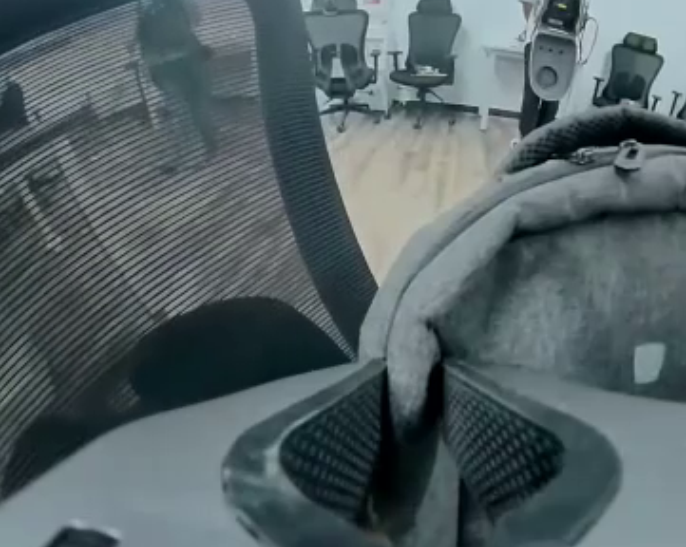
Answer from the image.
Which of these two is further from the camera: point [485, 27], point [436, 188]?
point [485, 27]
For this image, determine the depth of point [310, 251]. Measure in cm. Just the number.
26
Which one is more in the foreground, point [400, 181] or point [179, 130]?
point [179, 130]
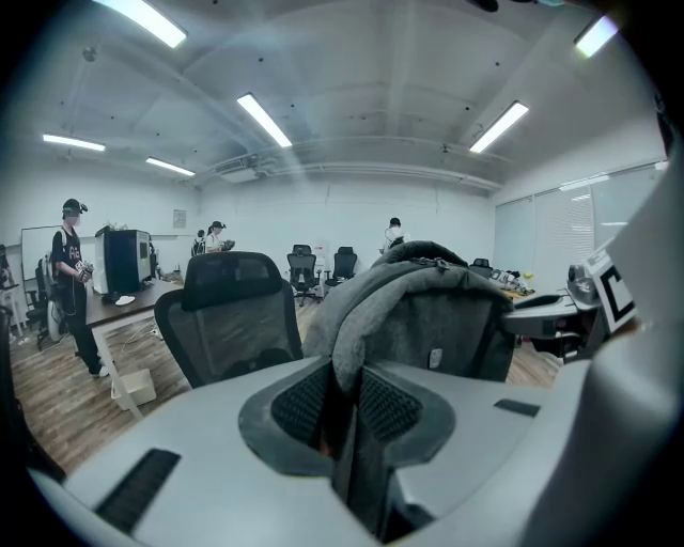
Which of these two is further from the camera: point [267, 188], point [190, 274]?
point [267, 188]
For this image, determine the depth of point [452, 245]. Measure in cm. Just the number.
325
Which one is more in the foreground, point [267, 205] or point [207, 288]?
point [207, 288]
